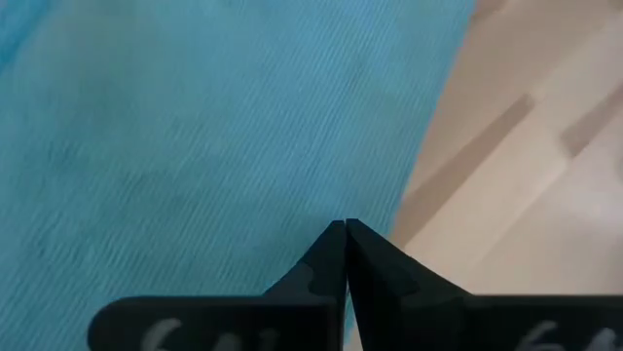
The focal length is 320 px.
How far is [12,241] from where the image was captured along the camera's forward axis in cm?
9.7

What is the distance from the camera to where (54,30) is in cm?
10.4

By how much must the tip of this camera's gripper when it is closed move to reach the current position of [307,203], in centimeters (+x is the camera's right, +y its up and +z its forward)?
(-1.3, 1.0, 1.2)

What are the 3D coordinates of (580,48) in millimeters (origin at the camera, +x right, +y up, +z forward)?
(154, 76, 180)

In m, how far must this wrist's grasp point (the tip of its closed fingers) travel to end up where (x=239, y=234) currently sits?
0.04

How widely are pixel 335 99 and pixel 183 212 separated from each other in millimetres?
74

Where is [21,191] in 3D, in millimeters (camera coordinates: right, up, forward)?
(-93, -4, 99)

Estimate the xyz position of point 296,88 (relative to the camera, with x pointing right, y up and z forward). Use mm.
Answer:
(-7, 37, 129)

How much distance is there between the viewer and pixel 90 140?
0.11 m

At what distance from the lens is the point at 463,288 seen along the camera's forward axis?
0.455ft

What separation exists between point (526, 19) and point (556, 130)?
6.3 cm

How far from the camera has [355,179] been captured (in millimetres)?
127

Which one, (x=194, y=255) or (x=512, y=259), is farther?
(x=512, y=259)

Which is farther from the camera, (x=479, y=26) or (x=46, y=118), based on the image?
(x=479, y=26)

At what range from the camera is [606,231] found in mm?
168

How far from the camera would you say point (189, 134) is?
4.59 inches

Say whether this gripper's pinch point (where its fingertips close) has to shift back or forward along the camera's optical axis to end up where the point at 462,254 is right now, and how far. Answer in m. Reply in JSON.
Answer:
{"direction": "forward", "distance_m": 0.031}

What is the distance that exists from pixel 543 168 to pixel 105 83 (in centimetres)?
20.0

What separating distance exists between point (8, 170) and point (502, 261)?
0.641ft

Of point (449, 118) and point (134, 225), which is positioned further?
point (449, 118)

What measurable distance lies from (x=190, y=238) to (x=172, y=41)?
0.07 metres

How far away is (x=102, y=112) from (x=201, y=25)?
1.91 inches

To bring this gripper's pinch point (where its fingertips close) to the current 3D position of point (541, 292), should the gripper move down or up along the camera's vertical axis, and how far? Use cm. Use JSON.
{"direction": "down", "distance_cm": 3.6}

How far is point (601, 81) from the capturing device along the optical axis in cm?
18.2

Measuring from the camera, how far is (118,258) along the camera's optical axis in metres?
0.10
